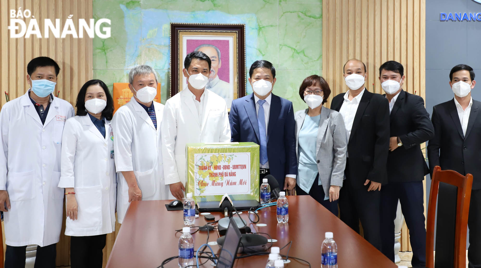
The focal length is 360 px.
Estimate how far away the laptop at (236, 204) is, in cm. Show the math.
Opposite edges: (198, 207), (261, 204)
Actual span across the line of sight: about 37.4 cm
Span in pixels = sqrt((261 - 198)^2 + (207 - 204)^2) = 63 px
Depth = focal length * actual span / span in pixels = 360 * 37.4 / 63 = 213.7 cm
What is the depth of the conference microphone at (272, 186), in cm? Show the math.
Opposite edges: (268, 174), (277, 199)
Actual span across the line of sight: about 17.1 cm
Span in pixels = sqrt((277 - 268)^2 + (199 - 174)^2) = 27 px
Depth = focal length * actual span / span in pixels = 360 * 17.1 / 27 = 228.0 cm
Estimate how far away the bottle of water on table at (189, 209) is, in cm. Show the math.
Opposite edges: (189, 192), (189, 226)
Actual span across the line of sight: about 17.6 cm
Span in pixels = 226 - 192 = 34 px
Depth = focal length * actual span / span in pixels = 360 * 17.6 / 34 = 186.4 cm
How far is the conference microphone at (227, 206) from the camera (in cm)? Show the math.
Opposite edges: (223, 199), (231, 215)
Actual span across the line of sight: about 10.5 cm
Span in pixels = sqrt((231 - 223)^2 + (215 - 199)^2) = 18 px
Depth = focal length * actual span / span in pixels = 360 * 10.5 / 18 = 210.0 cm
